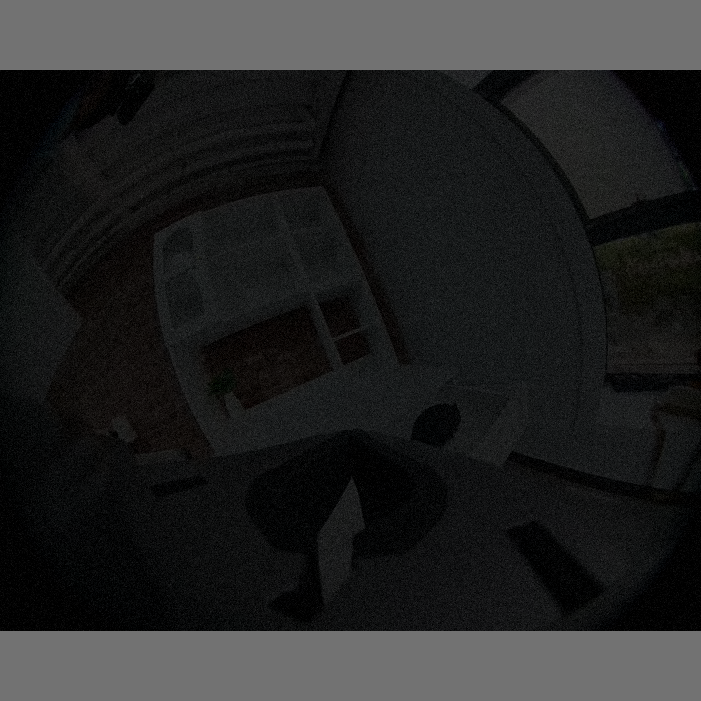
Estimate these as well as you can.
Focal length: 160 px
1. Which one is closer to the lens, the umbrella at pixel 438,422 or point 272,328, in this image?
the umbrella at pixel 438,422
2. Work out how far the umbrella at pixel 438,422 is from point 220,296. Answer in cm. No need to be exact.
104cm
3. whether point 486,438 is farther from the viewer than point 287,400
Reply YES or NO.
NO
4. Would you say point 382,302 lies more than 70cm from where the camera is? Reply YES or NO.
YES
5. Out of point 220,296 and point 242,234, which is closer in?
point 220,296
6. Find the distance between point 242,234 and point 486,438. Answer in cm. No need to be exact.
150cm
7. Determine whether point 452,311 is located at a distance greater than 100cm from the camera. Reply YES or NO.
NO
